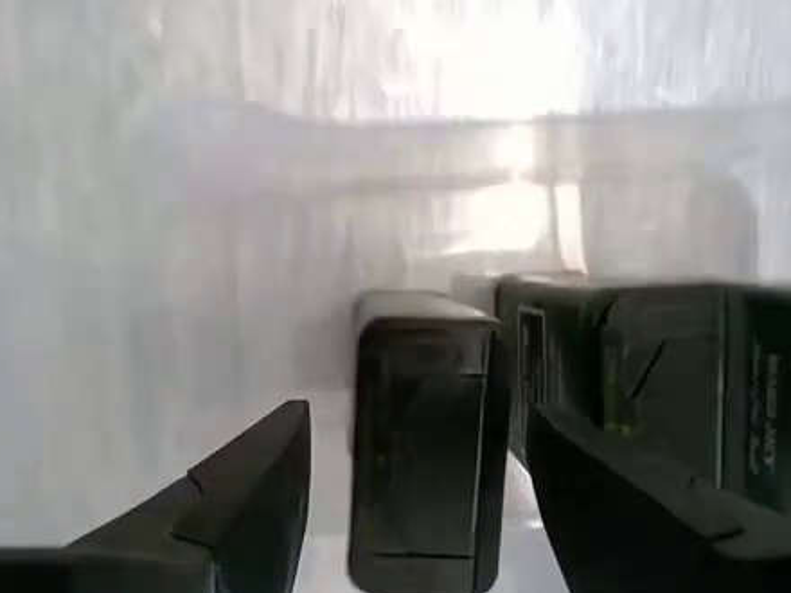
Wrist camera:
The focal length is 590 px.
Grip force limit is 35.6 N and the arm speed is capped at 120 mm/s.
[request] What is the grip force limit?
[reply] 35.6 N
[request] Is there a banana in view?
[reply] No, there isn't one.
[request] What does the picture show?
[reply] A gripper's black fingers are on either side of a dark, rounded rectangular object, with another dark object beside it in front of a shiny, pale surface.
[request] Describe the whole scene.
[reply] Two black gripper fingers reach in from the bottom of the view, with a dark, boxy object between them. Another dark, boxy object with some faint lettering sits to the right. The background is a pale, shiny surface with bright reflections, and the picture is somewhat blurry.
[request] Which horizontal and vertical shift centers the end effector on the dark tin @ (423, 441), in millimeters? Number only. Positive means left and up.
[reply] (-1, -4)
